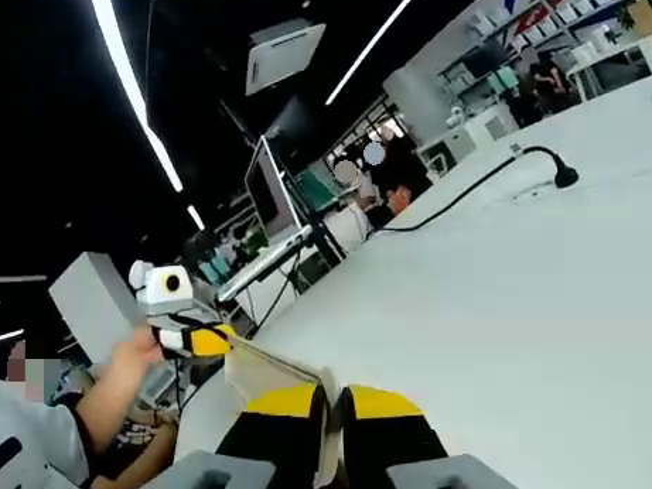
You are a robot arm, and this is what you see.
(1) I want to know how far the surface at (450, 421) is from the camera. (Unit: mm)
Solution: Somewhere near 147 millimetres.
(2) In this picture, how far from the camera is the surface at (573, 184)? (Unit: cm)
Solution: Somewhere near 27.6 centimetres.
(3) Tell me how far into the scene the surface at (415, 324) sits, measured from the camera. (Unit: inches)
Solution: Roughly 11.0 inches from the viewpoint.
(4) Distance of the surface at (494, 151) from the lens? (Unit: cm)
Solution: Close to 74.1 centimetres.
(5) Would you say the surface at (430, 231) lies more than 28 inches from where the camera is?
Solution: No
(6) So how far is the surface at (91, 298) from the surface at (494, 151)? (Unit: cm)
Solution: Somewhere around 497.2 centimetres.
